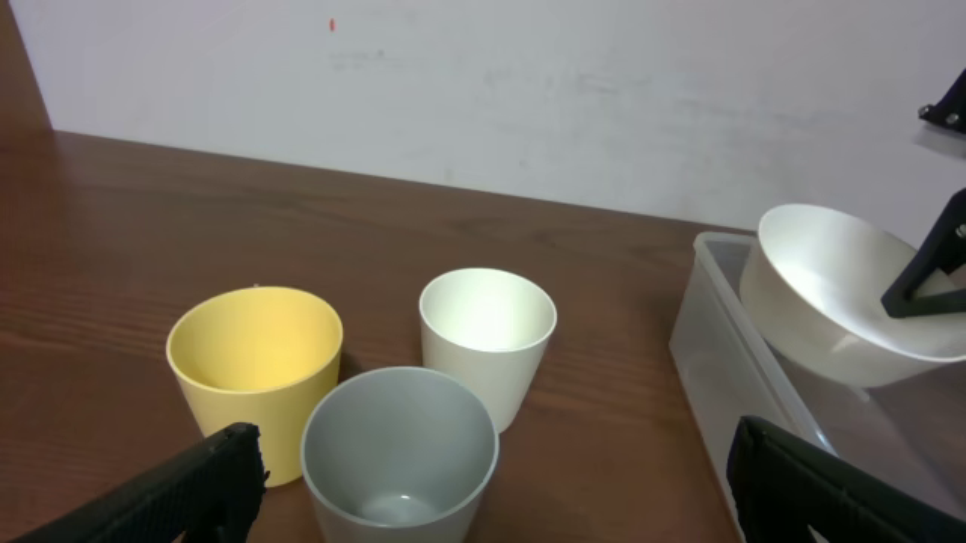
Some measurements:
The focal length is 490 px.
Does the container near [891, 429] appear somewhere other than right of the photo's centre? no
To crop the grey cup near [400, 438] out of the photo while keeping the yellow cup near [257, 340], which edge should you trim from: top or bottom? bottom
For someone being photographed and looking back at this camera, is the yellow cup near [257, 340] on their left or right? right
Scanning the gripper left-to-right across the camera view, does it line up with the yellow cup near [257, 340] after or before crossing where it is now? before
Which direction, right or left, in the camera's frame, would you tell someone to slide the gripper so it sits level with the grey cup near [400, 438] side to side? left
